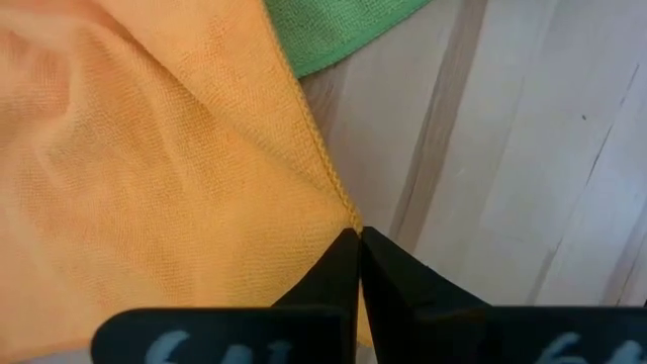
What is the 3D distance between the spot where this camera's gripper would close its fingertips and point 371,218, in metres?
0.071

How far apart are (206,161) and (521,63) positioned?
16.5 centimetres

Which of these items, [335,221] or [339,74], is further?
[339,74]

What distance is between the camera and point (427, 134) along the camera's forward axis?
0.174 metres

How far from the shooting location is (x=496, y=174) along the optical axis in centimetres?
17.5

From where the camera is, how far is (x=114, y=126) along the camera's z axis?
153 mm

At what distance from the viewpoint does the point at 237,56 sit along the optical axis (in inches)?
5.26

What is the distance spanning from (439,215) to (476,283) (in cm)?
4.5

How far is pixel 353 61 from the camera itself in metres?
0.167

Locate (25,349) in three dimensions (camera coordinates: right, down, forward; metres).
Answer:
(-0.160, 0.087, 0.174)

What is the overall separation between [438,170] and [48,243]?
8.17 inches

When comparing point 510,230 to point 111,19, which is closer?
point 111,19

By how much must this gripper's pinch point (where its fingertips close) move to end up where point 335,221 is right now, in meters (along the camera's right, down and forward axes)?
(-0.007, -0.004, 0.022)

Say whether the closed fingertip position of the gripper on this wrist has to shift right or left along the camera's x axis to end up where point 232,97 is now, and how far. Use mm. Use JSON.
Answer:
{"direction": "left", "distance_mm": 49}

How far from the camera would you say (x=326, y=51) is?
0.155m

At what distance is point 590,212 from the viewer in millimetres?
175

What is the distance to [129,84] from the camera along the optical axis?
15.0cm

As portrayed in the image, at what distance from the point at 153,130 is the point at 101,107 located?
2.4cm

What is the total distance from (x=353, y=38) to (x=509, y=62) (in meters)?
0.082

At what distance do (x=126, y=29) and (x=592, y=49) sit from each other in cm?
22.4

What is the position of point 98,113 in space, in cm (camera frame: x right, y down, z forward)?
(-10.5, -3.3, 14.9)

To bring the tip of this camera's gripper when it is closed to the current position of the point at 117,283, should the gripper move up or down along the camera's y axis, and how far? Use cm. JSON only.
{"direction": "down", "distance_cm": 3.1}

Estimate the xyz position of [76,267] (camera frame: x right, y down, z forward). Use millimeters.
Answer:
(-130, 43, 168)

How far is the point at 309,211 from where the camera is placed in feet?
0.449

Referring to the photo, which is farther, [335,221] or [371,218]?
[371,218]
